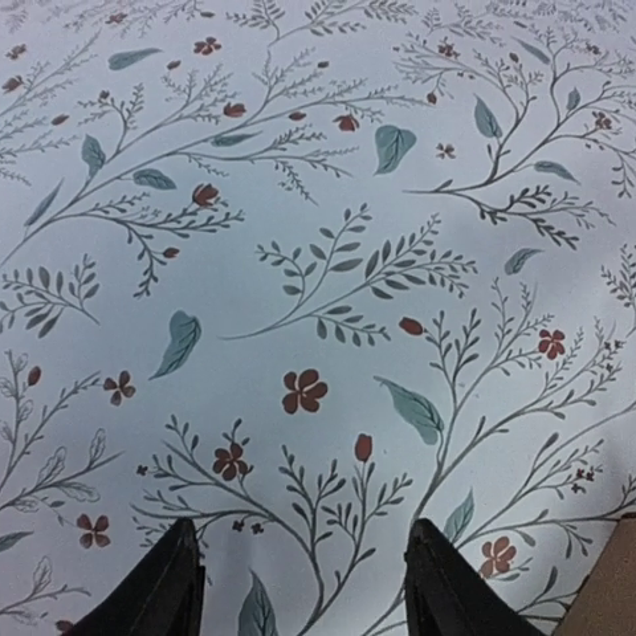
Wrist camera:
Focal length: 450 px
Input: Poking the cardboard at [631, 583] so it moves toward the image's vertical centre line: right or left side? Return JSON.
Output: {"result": "right"}
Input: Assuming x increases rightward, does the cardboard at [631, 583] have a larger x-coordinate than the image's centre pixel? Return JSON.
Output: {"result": "yes"}
